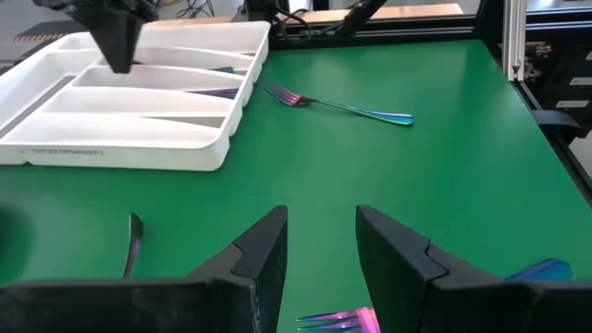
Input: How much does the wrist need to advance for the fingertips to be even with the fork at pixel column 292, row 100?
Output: 31.6 cm
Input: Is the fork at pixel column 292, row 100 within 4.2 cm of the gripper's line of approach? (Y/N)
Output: Y
